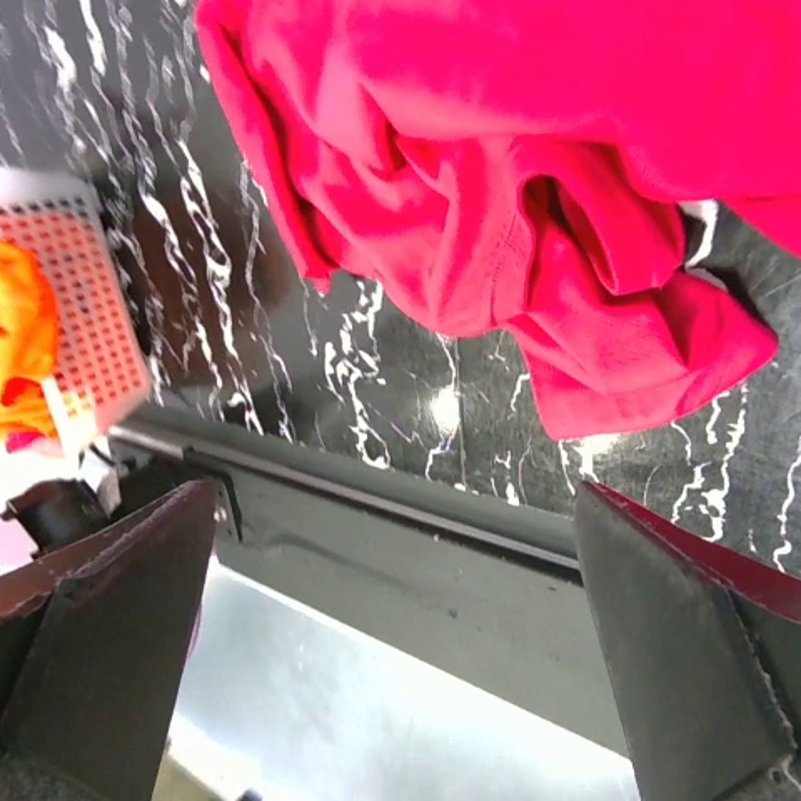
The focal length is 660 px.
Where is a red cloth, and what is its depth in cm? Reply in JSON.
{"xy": [489, 157], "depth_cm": 26.5}
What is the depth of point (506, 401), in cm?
36.5
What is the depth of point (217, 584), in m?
0.67
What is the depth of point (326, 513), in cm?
50.5
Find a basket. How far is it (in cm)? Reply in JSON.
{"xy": [45, 212], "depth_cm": 49.5}
